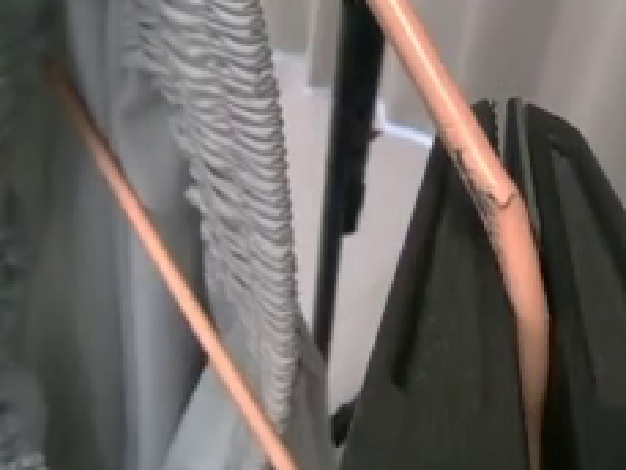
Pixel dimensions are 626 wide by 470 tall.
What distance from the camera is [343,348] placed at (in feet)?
4.72

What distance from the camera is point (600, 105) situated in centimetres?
138.2

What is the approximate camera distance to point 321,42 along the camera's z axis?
5.930 feet

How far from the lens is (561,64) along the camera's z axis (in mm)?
1423

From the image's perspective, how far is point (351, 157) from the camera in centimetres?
89.4
